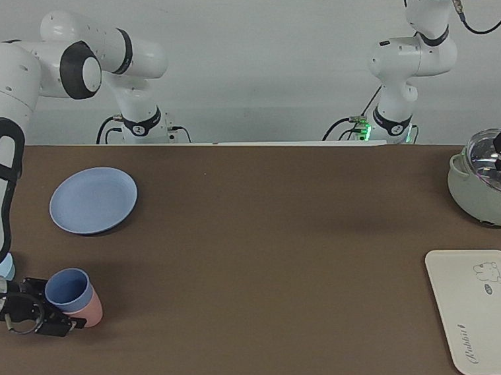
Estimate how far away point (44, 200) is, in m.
1.094
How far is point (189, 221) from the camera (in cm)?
107.8
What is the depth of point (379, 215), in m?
1.104
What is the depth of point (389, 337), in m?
0.903
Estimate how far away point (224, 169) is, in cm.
119.1
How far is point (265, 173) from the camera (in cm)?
118.5
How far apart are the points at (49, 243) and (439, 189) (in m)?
1.057
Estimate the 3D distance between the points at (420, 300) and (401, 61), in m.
0.645
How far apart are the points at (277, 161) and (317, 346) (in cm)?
56.9
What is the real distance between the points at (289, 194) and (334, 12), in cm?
85.4
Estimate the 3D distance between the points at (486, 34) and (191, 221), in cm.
146.6
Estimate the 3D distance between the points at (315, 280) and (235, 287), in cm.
19.4
